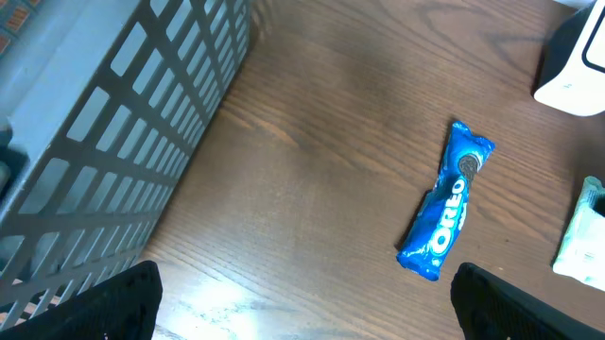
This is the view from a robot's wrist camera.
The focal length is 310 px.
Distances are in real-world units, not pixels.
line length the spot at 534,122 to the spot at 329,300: 37 centimeters
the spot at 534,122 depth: 42 centimeters
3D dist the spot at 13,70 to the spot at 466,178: 52 centimeters
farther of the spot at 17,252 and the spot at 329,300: The spot at 329,300
